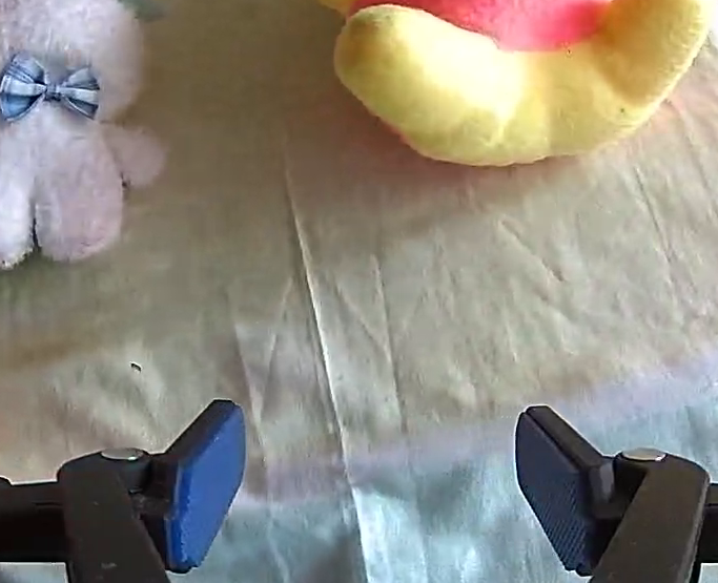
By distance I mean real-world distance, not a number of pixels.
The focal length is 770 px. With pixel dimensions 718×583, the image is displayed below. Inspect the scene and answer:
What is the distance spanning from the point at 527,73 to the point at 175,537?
0.18 meters

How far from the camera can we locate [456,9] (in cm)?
23.4

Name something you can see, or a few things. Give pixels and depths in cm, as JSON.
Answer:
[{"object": "bed", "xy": [490, 280], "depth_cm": 26.5}, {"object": "white bear", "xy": [46, 136], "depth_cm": 28.0}, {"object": "yellow tiger", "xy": [490, 18], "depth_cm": 23.1}]

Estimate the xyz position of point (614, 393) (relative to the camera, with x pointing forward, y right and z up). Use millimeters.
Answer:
(237, 80, -33)

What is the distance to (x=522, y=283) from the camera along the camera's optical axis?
0.26 metres

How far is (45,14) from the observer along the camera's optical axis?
273mm

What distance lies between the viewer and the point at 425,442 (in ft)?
0.80

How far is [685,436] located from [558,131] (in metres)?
0.11

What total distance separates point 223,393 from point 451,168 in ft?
0.38

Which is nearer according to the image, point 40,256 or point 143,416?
point 143,416

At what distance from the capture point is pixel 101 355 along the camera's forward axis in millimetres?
283

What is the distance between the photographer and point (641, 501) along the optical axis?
83mm

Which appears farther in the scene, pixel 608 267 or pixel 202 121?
pixel 202 121

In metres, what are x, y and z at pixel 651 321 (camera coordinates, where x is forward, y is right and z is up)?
(0.246, 0.096, -0.011)

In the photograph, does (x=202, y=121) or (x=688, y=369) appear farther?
(x=202, y=121)

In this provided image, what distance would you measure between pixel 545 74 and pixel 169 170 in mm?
160

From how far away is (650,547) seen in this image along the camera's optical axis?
0.07 meters

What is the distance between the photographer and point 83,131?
0.29 meters
